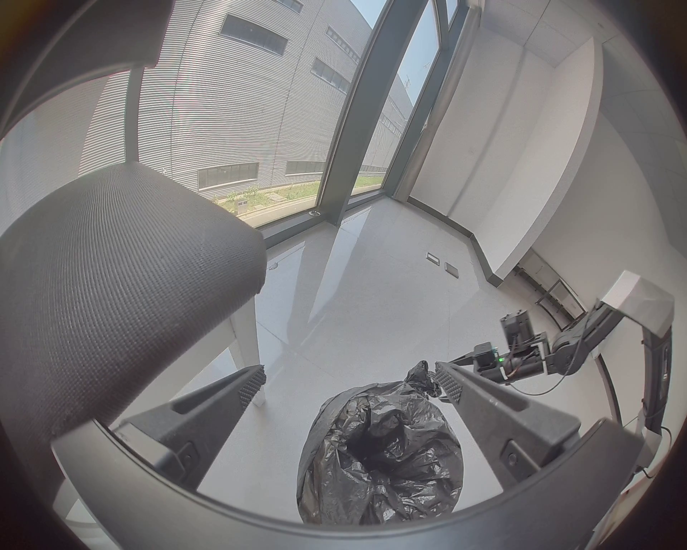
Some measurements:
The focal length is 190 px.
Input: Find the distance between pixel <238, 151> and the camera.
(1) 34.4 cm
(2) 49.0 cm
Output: (2) 49.0 cm
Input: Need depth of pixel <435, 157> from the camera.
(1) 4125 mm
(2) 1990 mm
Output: (2) 1990 mm
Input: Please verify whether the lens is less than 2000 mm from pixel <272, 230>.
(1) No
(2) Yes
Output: (2) Yes
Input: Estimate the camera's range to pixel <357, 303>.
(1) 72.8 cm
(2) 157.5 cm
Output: (1) 72.8 cm
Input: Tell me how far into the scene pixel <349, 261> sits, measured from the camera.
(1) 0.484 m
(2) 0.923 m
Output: (2) 0.923 m
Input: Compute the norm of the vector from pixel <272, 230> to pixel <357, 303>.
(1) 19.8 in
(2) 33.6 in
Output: (1) 19.8 in
